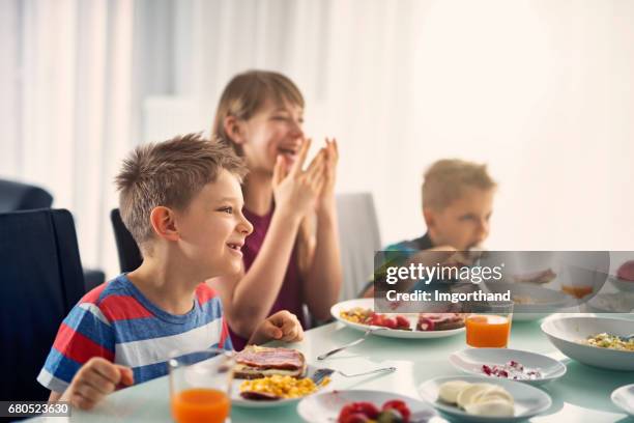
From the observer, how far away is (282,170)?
180 centimetres

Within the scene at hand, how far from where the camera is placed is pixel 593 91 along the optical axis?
254 cm

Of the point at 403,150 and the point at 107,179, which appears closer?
the point at 403,150

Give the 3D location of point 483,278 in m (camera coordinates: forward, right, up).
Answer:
(1.57, 0.38, -0.15)

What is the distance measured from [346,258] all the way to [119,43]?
7.11ft

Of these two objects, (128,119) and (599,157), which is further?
(128,119)

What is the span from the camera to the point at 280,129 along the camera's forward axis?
1.84 m

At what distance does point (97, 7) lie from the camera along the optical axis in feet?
11.9

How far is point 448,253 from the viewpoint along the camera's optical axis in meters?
1.72

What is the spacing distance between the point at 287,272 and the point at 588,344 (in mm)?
920

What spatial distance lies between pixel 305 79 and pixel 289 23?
0.96 feet

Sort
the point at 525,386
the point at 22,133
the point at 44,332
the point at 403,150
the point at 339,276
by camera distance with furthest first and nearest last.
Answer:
the point at 22,133 → the point at 403,150 → the point at 339,276 → the point at 44,332 → the point at 525,386

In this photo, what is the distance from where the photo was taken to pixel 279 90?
1.86 m

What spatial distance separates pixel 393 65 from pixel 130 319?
2088 mm

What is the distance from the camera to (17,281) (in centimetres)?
122

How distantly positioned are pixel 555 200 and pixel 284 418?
78.3 inches

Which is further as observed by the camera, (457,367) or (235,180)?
(235,180)

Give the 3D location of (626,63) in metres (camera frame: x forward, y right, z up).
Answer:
(2.50, 1.11, 0.53)

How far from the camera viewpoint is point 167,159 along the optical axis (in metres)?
1.30

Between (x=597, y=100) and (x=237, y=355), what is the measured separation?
1.95m

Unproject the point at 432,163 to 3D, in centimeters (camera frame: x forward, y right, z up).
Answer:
(285, 47, 20)

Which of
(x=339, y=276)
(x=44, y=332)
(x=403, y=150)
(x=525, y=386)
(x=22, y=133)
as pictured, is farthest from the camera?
(x=22, y=133)

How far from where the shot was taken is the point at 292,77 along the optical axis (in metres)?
3.29
